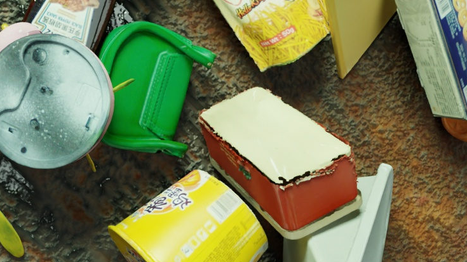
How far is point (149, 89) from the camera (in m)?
0.561
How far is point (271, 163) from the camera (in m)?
0.529
